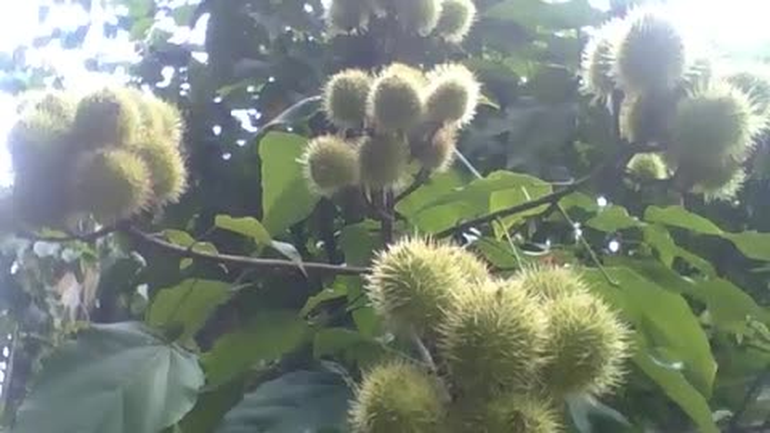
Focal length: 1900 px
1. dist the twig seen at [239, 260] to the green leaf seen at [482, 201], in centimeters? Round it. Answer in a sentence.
Between the twig seen at [239, 260] and the green leaf seen at [482, 201], the distance is 12 cm.
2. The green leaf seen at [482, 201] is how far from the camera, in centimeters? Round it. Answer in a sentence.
The green leaf seen at [482, 201] lies at roughly 92 cm from the camera.
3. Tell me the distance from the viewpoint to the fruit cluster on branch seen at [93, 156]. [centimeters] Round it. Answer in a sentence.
The distance between the lens and the fruit cluster on branch seen at [93, 156] is 89 cm.
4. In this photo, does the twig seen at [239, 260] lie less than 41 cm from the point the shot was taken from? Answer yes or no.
No
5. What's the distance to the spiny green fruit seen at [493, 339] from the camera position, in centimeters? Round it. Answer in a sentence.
Measured from the camera, the spiny green fruit seen at [493, 339] is 78 cm away.
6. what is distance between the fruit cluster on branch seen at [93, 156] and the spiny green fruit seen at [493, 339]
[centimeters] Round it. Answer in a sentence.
The estimated distance from the spiny green fruit seen at [493, 339] to the fruit cluster on branch seen at [93, 156] is 23 cm.
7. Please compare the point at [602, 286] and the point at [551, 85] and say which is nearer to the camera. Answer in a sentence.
Comparing the point at [602, 286] with the point at [551, 85], the nearer to the camera is the point at [602, 286].
